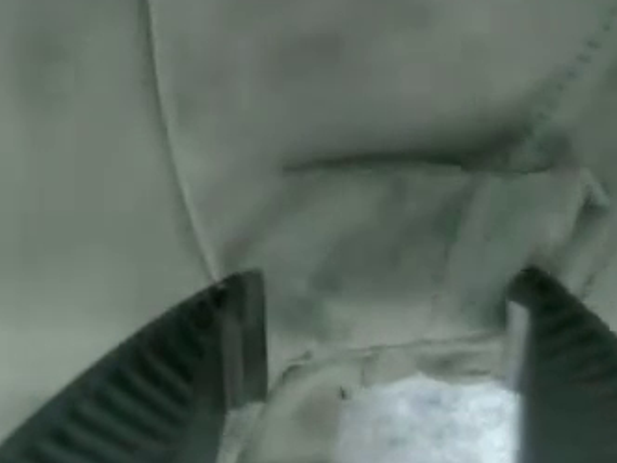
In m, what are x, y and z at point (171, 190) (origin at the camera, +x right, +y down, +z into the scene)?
(-0.023, -0.007, 0.139)

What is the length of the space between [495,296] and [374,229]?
0.070ft

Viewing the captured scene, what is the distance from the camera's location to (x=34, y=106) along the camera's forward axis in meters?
0.129

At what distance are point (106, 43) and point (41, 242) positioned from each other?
0.035 metres

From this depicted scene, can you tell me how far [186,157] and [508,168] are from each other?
0.174 feet

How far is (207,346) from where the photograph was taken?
115 millimetres

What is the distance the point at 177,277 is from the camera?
0.145m

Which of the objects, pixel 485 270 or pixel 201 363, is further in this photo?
pixel 485 270

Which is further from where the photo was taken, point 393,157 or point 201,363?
point 393,157

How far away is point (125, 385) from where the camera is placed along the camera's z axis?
0.106 m

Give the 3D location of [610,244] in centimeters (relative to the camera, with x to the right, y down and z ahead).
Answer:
(5.1, 0.2, 14.4)

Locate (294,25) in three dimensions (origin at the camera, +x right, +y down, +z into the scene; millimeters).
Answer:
(-2, -32, 127)

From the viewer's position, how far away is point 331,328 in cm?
13.4

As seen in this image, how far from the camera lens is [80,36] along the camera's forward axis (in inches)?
4.97

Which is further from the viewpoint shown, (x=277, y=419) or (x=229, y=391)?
(x=277, y=419)

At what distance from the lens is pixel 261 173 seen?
139 mm

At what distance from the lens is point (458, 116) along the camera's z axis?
0.443 ft

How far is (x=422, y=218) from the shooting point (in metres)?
0.135

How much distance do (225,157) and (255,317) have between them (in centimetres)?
2.8

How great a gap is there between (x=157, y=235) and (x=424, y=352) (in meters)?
0.048

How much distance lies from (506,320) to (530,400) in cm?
3.1
